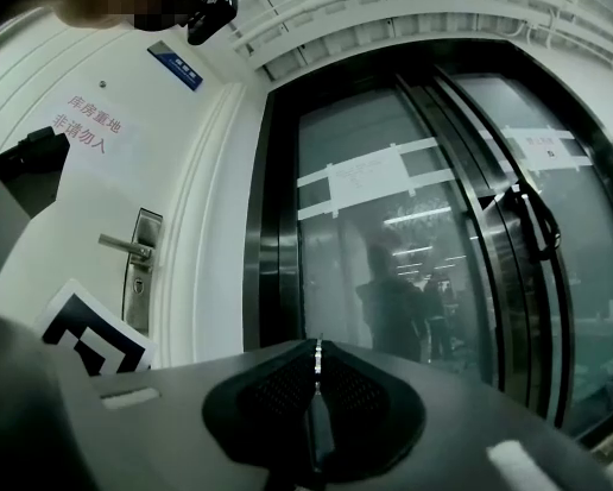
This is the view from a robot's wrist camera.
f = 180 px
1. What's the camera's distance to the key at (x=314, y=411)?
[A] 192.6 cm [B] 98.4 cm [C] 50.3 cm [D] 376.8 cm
[C] 50.3 cm
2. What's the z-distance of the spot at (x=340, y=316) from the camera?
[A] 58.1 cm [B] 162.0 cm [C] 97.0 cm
[A] 58.1 cm
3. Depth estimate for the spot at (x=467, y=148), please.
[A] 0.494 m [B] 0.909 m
[A] 0.494 m
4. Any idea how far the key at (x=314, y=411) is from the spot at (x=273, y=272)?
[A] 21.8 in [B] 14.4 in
[A] 21.8 in
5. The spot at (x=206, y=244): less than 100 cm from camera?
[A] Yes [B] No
[A] Yes
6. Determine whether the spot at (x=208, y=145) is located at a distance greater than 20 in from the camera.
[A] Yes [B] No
[A] Yes
